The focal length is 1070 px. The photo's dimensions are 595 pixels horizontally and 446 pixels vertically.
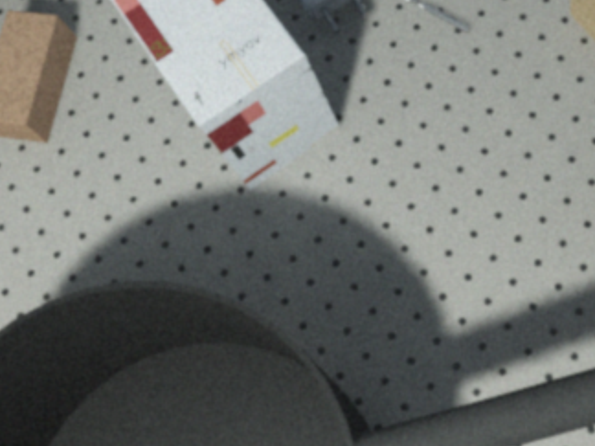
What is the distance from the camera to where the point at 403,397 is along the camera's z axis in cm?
55.3

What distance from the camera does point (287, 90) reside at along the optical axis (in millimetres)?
538

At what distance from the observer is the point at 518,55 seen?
59.5 centimetres

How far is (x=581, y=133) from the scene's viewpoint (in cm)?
57.4

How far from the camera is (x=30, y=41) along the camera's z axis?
24.83 inches

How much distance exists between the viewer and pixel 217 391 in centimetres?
57.2

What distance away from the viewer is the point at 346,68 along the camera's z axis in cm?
61.6

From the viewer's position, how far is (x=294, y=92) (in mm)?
544

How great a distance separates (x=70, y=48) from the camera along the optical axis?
65.2 centimetres
